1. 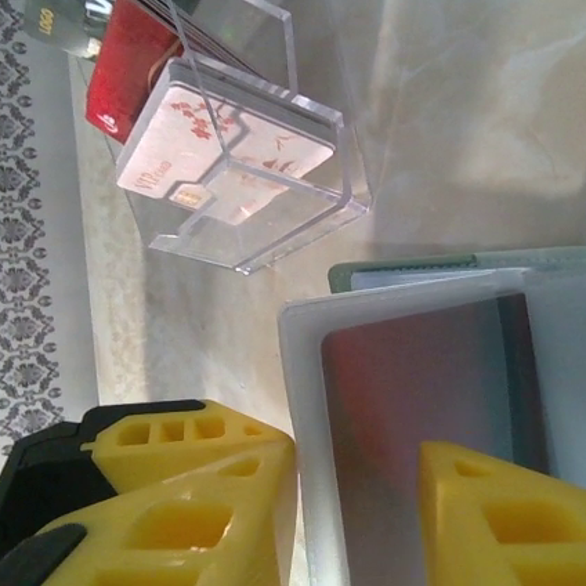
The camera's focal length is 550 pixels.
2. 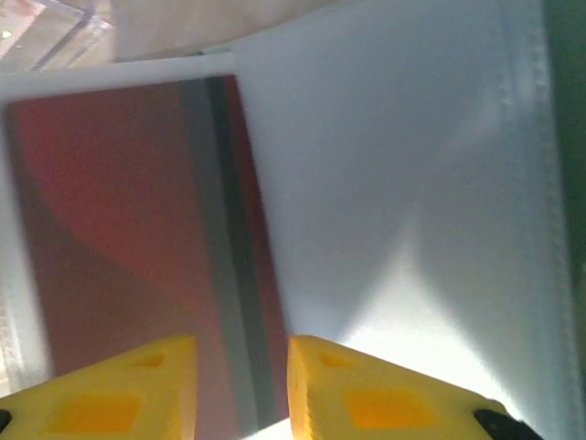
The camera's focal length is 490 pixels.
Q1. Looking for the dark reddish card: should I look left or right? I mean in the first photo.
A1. right

